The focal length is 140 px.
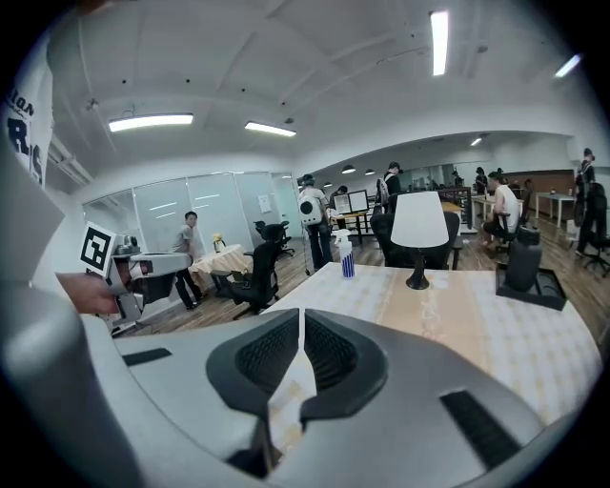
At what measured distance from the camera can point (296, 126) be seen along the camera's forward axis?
3645mm

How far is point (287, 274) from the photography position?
2.618 metres

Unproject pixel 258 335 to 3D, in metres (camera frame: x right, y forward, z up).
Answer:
(-0.023, 0.064, -0.049)

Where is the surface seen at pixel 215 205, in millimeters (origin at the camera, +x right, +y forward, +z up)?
(-1945, 2880, 767)

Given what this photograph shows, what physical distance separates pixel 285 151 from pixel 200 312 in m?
4.850

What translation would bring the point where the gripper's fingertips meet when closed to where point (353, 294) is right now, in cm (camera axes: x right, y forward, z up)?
(21.0, 44.7, -17.3)

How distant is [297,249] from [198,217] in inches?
103.04

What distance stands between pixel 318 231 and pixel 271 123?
329.7cm

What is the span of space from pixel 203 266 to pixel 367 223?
3769mm

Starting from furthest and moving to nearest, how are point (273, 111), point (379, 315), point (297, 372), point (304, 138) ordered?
1. point (304, 138)
2. point (273, 111)
3. point (379, 315)
4. point (297, 372)

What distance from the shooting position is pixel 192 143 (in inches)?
91.91

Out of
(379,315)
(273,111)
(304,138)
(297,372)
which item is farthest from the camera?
(304,138)

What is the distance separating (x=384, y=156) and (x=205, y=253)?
5497 millimetres

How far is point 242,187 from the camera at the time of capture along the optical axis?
131.70 inches

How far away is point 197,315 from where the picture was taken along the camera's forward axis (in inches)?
71.51

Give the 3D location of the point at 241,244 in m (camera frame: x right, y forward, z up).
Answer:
(-1.493, 3.327, -0.111)

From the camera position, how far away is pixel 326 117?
10.480 feet

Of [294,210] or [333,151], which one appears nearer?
[333,151]

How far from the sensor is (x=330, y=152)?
11.762 ft

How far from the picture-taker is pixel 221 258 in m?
2.030

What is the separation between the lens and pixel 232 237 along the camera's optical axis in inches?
124.30

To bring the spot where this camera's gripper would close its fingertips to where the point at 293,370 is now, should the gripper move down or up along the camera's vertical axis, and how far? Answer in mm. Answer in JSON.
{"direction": "down", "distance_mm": 283}

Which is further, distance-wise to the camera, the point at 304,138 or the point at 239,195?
the point at 304,138

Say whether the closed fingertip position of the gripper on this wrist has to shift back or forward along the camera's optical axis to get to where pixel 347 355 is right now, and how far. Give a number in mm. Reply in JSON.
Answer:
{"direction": "back", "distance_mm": 49}

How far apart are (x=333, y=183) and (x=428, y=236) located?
5.280 meters

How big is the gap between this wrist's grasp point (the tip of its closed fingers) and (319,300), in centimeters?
50.9

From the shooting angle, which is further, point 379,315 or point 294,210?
point 294,210
